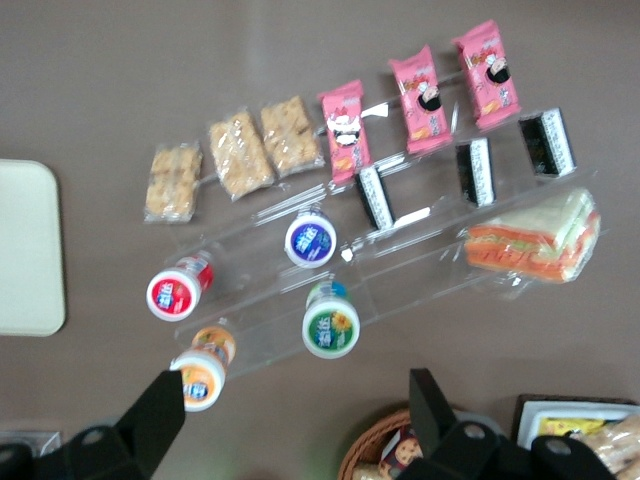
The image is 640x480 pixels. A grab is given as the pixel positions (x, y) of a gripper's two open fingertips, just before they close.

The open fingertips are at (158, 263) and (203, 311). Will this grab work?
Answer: Yes

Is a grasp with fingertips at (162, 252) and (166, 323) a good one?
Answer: Yes

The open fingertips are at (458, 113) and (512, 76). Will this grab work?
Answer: Yes

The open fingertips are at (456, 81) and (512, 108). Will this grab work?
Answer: No

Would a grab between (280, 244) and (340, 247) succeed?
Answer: Yes

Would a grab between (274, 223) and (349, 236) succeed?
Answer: Yes

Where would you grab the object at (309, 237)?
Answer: [[278, 234], [343, 239]]

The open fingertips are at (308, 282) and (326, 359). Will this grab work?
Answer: Yes

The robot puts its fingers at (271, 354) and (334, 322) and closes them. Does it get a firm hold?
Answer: No

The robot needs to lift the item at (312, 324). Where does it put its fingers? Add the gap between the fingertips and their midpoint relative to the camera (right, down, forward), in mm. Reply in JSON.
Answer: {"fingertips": [[293, 322], [366, 315]], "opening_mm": 76, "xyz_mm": [6, 81, 398]}

